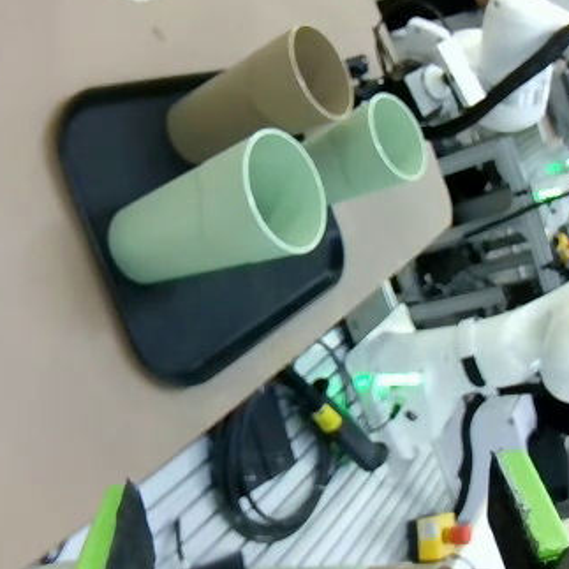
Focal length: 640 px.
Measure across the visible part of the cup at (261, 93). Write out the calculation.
True size: about 16.8 cm
Edges: (168, 128), (341, 64)
Size in pixels = sqrt((341 - 168)^2 + (128 - 64)^2) = 184 px
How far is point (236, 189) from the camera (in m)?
0.397
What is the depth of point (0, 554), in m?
0.359
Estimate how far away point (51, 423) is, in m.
0.421
